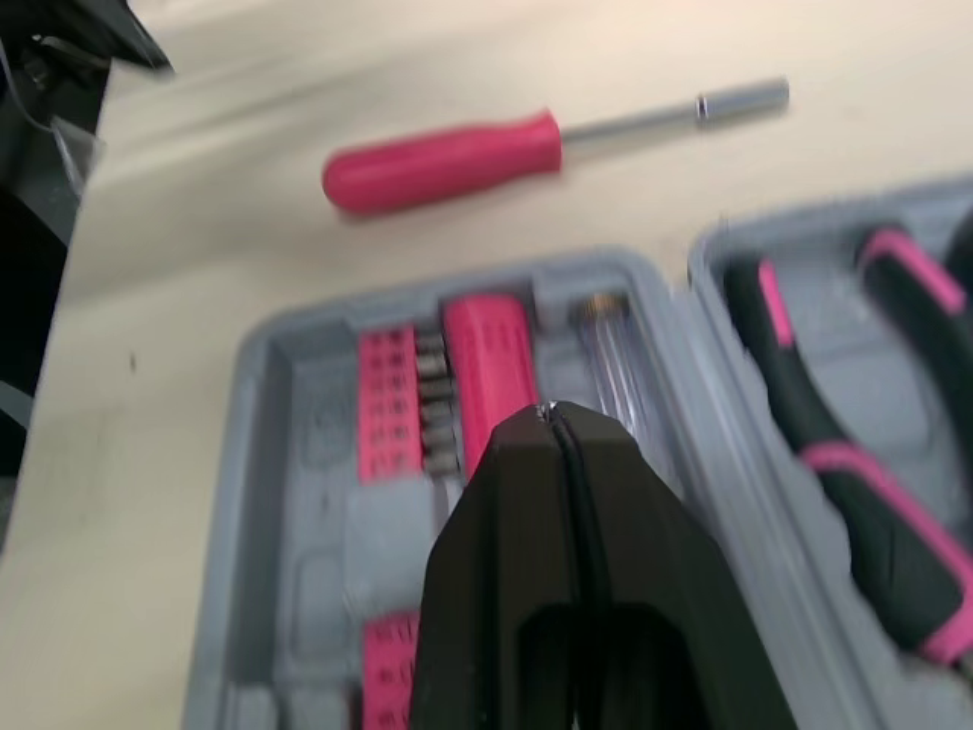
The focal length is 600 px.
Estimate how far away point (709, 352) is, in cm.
14.7
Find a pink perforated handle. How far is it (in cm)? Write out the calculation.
Pixel: (488, 333)
Endpoints: (457, 387), (534, 376)
Apparent span = √((534 - 457)² + (387 - 376)²) = 78 px
True span ≈ 2.0 cm
Depth = focal length · true span / apparent span = 600 · 2.0 / 78 = 15.4 cm
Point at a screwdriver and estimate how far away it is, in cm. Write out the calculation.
Pixel: (427, 168)
Endpoints: (324, 188), (787, 99)
Apparent span = √((787 - 324)² + (188 - 99)²) = 471 px
True span ≈ 18.0 cm
Depth = focal length · true span / apparent span = 600 · 18.0 / 471 = 22.9 cm
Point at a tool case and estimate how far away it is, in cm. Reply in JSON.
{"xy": [320, 554], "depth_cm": 14.9}
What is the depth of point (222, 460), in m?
0.148
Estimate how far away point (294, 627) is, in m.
0.139
